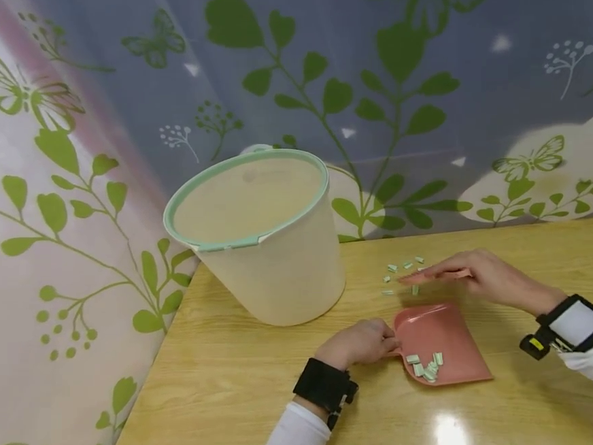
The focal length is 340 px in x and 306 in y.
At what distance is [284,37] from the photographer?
47.8 cm

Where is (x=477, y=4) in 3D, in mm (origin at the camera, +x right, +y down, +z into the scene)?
(221, -298, 393)

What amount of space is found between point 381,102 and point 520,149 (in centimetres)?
25.3

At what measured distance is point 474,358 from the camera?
0.50 metres

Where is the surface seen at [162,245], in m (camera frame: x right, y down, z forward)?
(-0.283, 0.054, 0.769)

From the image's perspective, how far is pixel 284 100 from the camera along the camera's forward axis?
552 mm

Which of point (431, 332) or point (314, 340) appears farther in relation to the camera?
point (314, 340)

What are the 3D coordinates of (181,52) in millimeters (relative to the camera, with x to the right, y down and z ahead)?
(-169, -281, 527)

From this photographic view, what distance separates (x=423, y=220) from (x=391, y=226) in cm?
6.9

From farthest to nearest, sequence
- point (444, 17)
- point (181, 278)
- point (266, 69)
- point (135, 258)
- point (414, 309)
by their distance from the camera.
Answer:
point (181, 278) > point (135, 258) > point (414, 309) > point (266, 69) > point (444, 17)

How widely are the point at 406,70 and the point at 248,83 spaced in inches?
9.66

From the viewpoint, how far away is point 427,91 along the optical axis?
1.588 feet

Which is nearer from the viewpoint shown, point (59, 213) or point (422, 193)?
point (59, 213)

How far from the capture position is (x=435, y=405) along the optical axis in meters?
0.47

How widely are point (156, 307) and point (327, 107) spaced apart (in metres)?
0.52

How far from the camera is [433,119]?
0.52m

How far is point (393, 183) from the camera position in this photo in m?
0.63

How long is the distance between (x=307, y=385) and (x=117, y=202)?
48.9 cm

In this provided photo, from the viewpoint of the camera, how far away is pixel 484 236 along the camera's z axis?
2.243ft

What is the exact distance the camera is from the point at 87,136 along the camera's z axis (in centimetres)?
61.5

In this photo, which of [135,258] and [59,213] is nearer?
[59,213]

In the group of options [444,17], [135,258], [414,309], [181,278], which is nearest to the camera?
[444,17]

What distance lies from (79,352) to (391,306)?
0.48 metres
